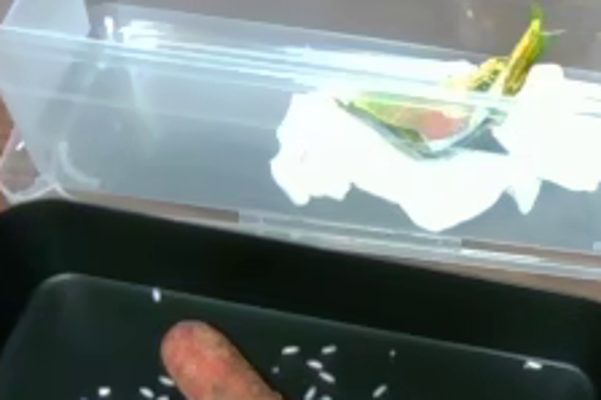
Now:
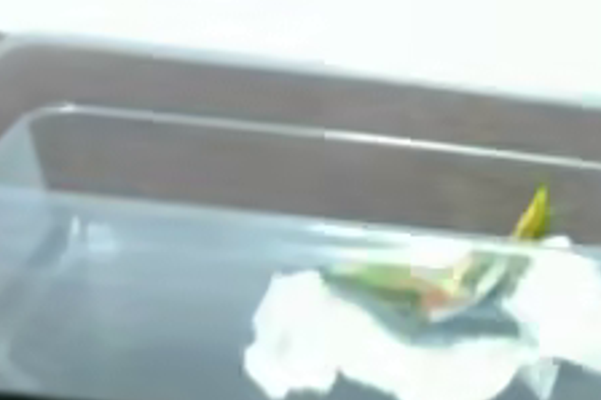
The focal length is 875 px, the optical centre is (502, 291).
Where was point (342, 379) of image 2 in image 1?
[355, 191]
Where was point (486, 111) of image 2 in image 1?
out of view
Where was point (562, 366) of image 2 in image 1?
[543, 184]
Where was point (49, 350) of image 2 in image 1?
[107, 158]
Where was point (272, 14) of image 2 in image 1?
out of view
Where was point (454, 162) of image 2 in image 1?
out of view
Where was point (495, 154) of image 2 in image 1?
out of view
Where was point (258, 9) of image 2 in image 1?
out of view
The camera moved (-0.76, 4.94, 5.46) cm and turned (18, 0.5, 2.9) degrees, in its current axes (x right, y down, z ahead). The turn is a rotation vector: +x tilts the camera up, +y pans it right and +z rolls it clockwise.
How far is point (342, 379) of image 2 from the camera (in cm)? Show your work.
In image 1: (355, 191)
Lens distortion: small
Without the rotation = (355, 191) rotated by (-18, -0.5, -2.9) degrees = (347, 477)
Parallax in y = 477 - 379 = 98 px
Pixels from centre = 477 - 291 = 186 px
Depth = (focal length * move down - pixels from centre * move ahead) / parallax = (875 * 4.94 - 186 * 5.46) / 98 = (4322.5 - 1015.56) / 98 = 3306.94 / 98 = 33.7 cm
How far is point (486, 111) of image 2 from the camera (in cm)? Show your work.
In image 1: out of view, so can't triangulate
Depth ≈ 40.0 cm
